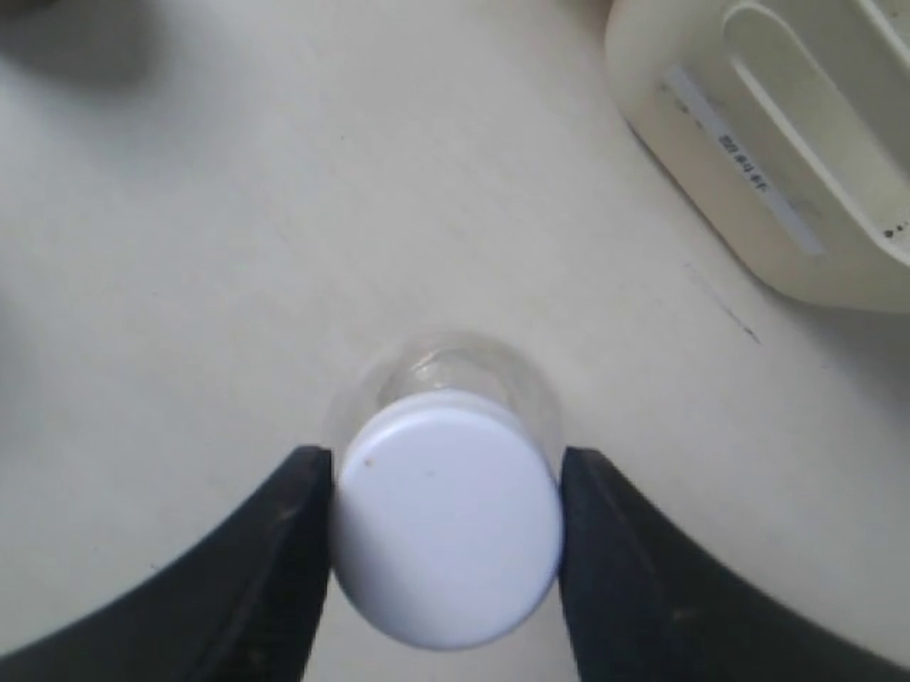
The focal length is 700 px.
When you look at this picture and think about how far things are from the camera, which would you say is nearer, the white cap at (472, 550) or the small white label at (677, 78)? The white cap
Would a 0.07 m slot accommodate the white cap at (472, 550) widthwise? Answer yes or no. Yes
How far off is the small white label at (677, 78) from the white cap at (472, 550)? 17.3 cm
